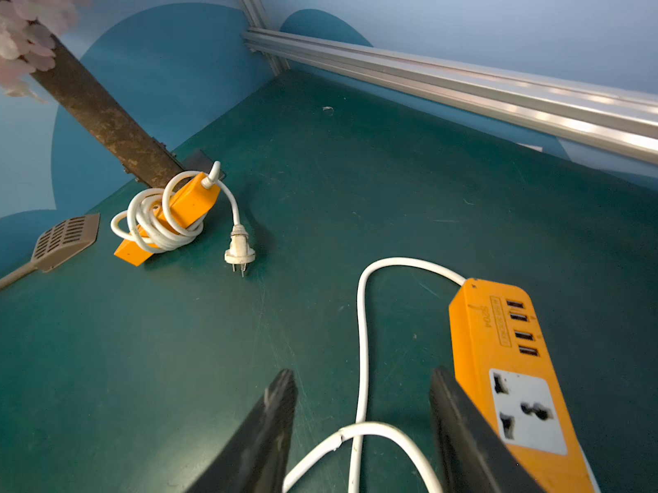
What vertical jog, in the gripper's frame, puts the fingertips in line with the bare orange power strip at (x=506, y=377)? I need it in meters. Down: 0.05 m
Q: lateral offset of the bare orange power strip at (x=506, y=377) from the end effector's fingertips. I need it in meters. Right: 0.08 m
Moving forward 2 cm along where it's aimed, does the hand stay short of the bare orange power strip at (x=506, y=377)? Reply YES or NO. YES
